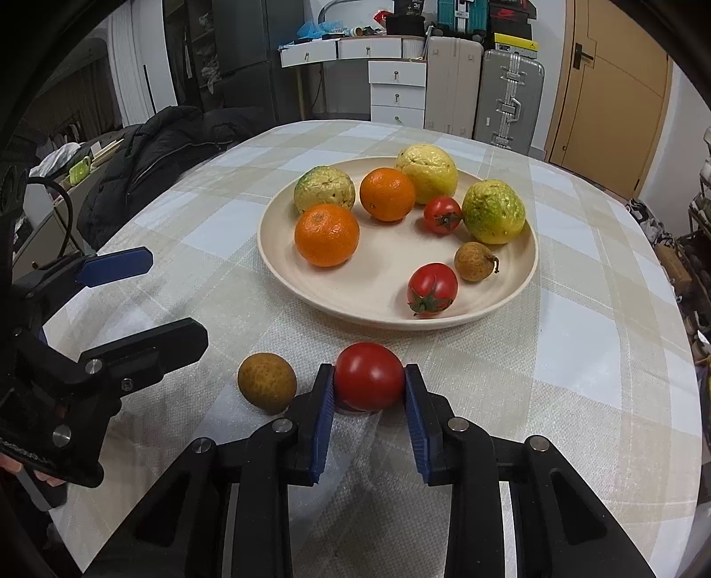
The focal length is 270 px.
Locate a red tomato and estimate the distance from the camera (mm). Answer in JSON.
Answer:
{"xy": [369, 376], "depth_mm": 105}

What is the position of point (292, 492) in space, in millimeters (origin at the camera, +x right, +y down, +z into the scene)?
(-33, 81, 97)

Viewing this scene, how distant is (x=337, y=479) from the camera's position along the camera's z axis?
102 millimetres

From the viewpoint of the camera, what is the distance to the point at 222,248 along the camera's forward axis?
7.83 inches

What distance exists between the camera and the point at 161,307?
0.532 ft

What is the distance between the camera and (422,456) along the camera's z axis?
2.85 inches

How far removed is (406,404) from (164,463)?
5.20 inches

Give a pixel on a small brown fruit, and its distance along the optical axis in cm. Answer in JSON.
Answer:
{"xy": [473, 261], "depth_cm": 15.0}

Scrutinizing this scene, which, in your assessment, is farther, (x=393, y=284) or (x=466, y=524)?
(x=393, y=284)

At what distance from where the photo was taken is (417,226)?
0.664 ft

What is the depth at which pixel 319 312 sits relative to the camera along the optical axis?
158 mm

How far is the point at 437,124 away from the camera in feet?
4.306

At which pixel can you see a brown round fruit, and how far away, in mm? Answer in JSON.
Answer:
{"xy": [267, 383], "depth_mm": 104}

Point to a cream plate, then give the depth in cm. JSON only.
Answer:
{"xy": [474, 302], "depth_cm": 15.2}

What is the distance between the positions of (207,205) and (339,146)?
7.73 inches

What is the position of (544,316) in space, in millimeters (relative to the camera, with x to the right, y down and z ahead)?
(116, 6, 153)

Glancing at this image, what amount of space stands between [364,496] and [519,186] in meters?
0.339

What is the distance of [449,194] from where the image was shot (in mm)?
201

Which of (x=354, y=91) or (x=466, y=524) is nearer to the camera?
(x=466, y=524)

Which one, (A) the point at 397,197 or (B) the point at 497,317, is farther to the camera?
(A) the point at 397,197

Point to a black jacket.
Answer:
(151, 156)

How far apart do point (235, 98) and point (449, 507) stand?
2.461 metres
